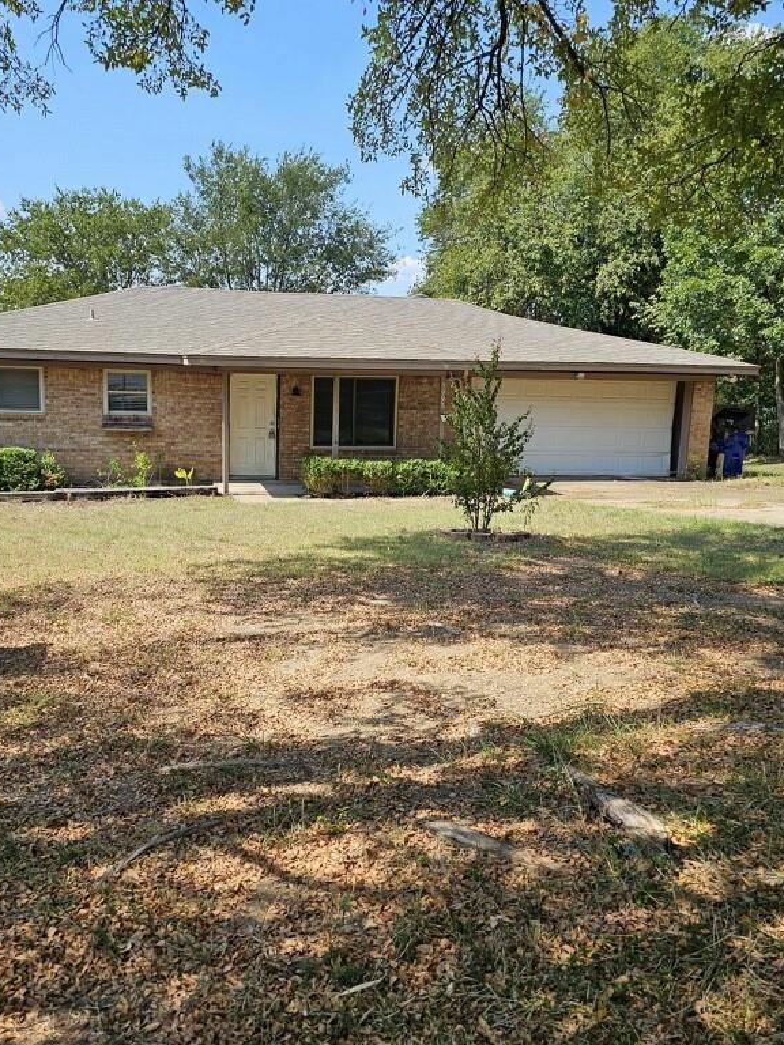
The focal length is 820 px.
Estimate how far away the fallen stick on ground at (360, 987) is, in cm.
214.8
